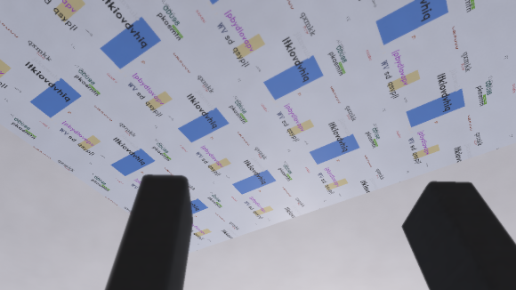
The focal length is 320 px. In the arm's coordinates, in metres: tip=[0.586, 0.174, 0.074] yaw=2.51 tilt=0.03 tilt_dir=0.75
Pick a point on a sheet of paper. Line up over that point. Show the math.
Sheet of paper: pixel (247, 94)
Spot straight below the gripper: (282, 79)
Offset right in the picture ≈ -0.017 m
Offset up in the picture ≈ -0.009 m
Picture right, in the arm's axes = (cos(yaw), sin(yaw)) = (cos(2.51), sin(2.51)) = (-0.807, 0.590)
Picture up, in the arm's axes = (-sin(yaw), cos(yaw)) = (-0.590, -0.807)
Move = offset right · picture right + offset up · picture up = -0.017 · (-0.807, 0.590) + (-0.009) · (-0.590, -0.807) = (0.019, -0.003) m
New position = tip + move = (0.586, 0.174) + (0.019, -0.003) = (0.605, 0.171) m
Distance to move = √(0.019² + (-0.003)²) = 0.019 m
Lined up before moving (within 0.02 m)? 0.019 < 0.02, so yes
